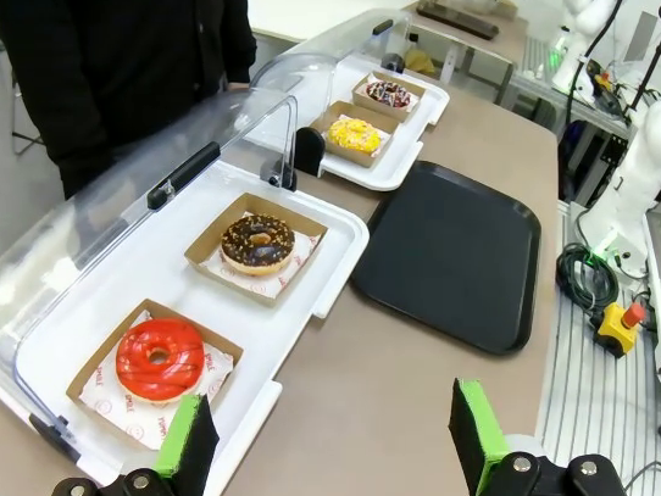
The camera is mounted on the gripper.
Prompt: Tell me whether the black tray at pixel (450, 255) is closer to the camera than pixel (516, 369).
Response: No

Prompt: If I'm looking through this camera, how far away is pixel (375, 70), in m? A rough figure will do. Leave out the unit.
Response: 1.00

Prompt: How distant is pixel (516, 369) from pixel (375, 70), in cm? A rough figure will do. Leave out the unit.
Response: 77

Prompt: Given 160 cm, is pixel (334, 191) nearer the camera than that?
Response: Yes

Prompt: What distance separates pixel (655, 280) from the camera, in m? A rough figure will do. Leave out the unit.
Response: 0.70

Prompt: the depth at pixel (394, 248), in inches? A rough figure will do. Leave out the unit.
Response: 24

